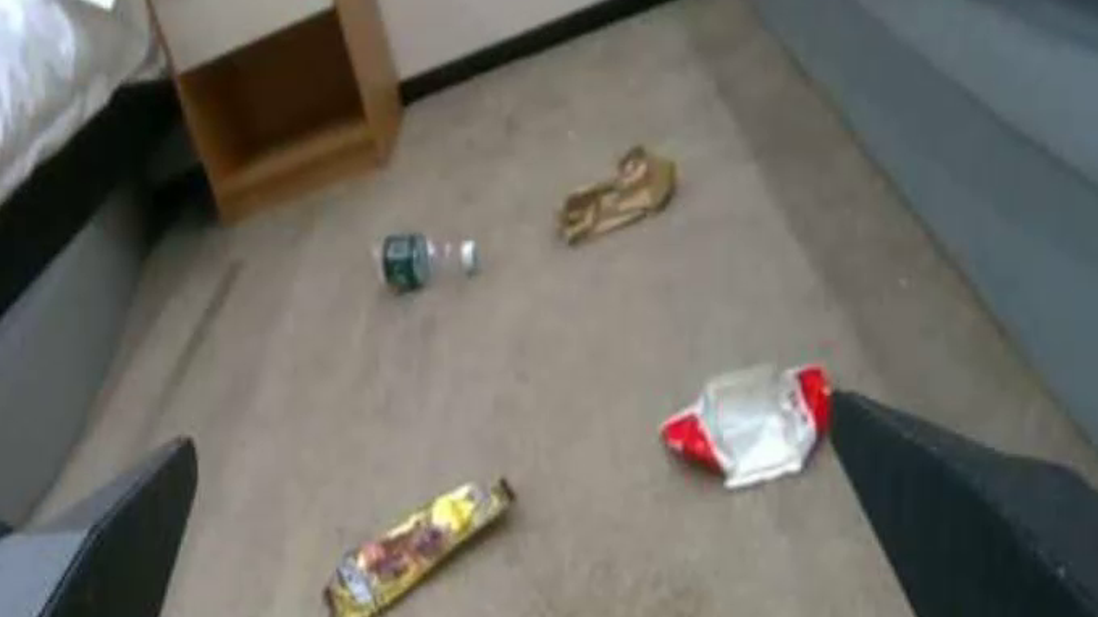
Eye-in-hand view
Tell me how far into the scene the wrappers seen at (415, 558) sits, measured from the camera. (in mm) 803
Wider than 27 mm? I mean the wrappers seen at (415, 558). Return a boolean. true
